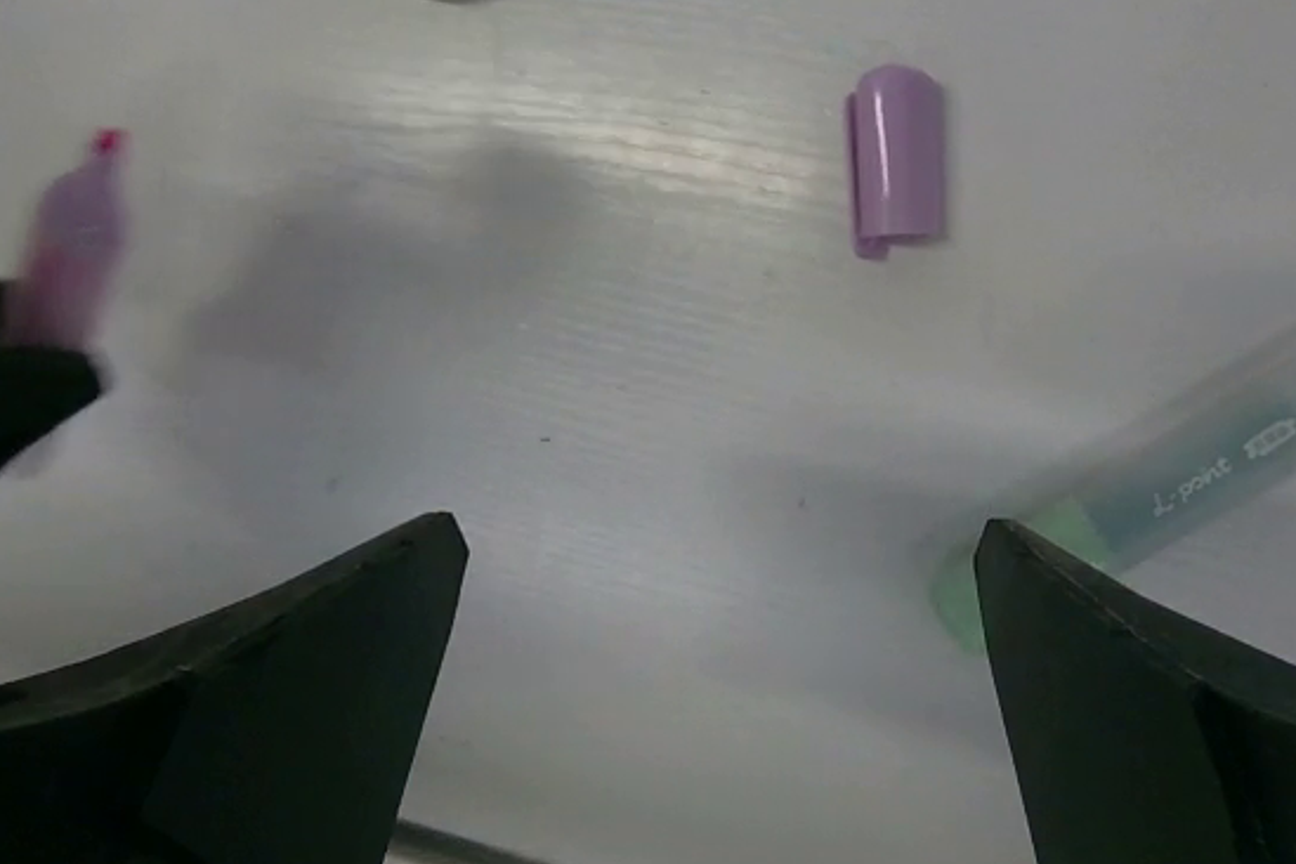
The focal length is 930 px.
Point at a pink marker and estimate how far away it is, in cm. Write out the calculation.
Pixel: (76, 244)
Edge pixels: (39, 346), (114, 130)
Span in the image = sqrt((114 - 39)^2 + (346 - 130)^2) = 229 px
Physical span: about 5.9 cm
Distance from the camera = focal length * physical span / span in the image = 930 * 5.9 / 229 = 24.0 cm
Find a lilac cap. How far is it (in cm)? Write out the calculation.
Pixel: (895, 109)
Edge pixels: (893, 66), (898, 241)
Span in the image = sqrt((898 - 893)^2 + (241 - 66)^2) = 175 px
Physical span: about 4.1 cm
Distance from the camera = focal length * physical span / span in the image = 930 * 4.1 / 175 = 21.8 cm
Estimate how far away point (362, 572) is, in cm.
11.3
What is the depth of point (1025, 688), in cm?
12.1
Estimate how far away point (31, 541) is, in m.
0.311
